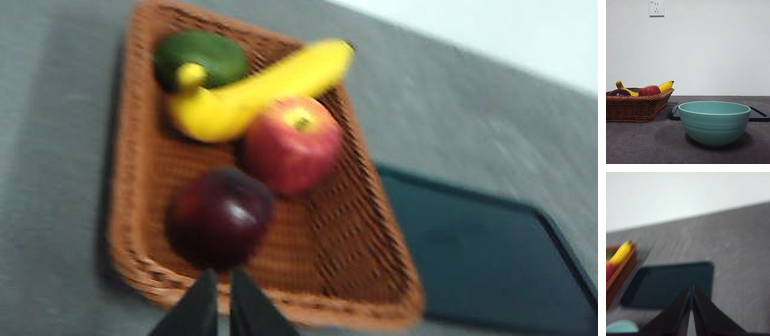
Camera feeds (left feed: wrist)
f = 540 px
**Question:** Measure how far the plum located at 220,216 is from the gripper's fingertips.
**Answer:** 19.4 cm.

